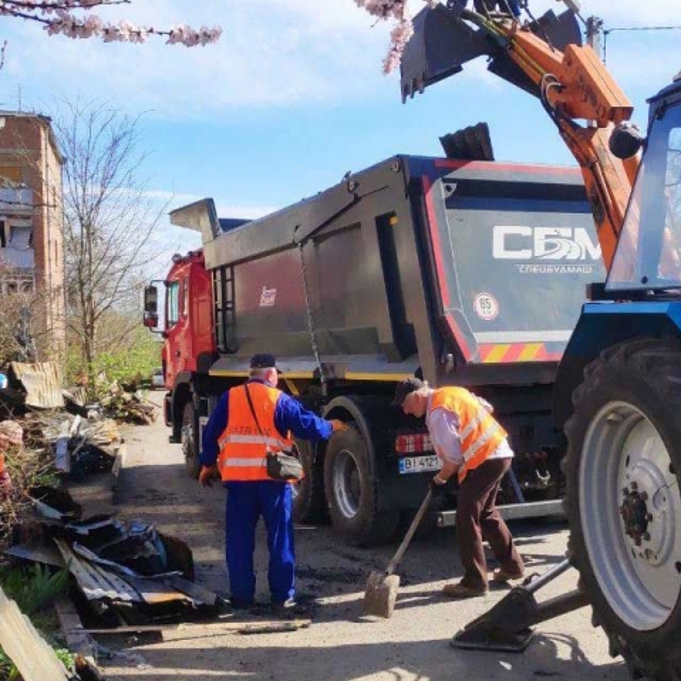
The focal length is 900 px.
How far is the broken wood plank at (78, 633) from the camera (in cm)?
503.5
